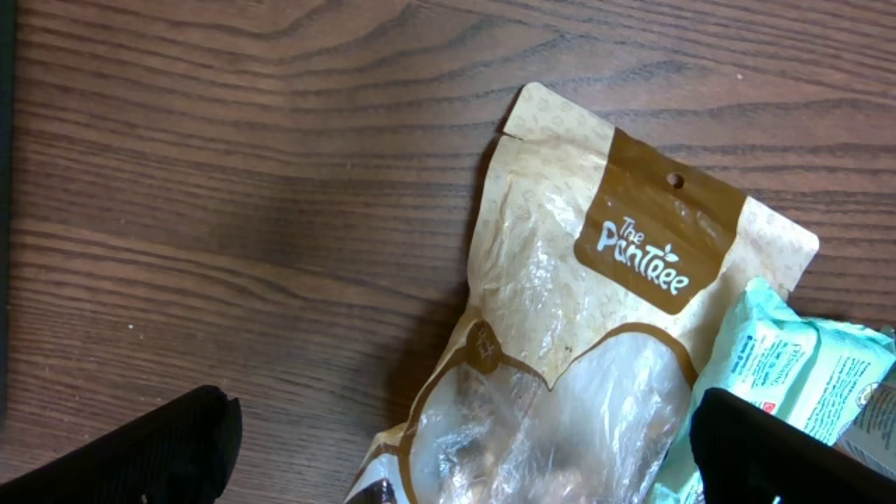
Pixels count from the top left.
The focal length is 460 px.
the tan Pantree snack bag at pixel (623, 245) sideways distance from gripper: Right: 7 cm.
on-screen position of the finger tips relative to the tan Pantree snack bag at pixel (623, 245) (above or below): Below.
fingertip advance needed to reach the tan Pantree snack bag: 9 cm.
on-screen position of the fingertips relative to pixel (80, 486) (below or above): Above.
